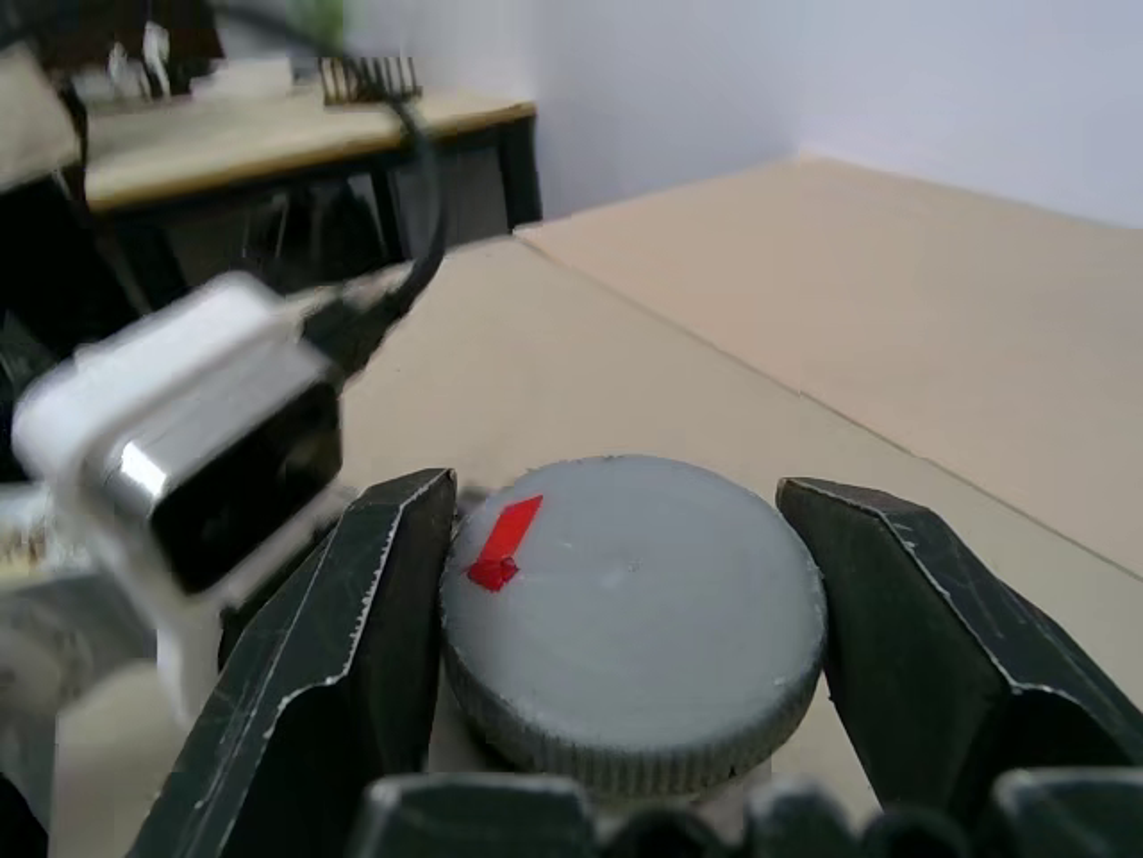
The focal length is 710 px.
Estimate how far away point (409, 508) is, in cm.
8.1
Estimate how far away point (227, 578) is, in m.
0.141
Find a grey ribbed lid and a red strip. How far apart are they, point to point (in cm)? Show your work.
Grey ribbed lid: at (640, 660), depth ≈ 7.6 cm
Red strip: at (493, 567), depth ≈ 8.6 cm
Difference across the image ≈ 1.9 cm
Depth difference = 8.6 - 7.6 = 1.0 cm
Distance = sqrt(difference across the image^2 + depth difference^2) = sqrt(1.9^2 + 1.0^2) = 2.1 cm
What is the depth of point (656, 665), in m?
0.076
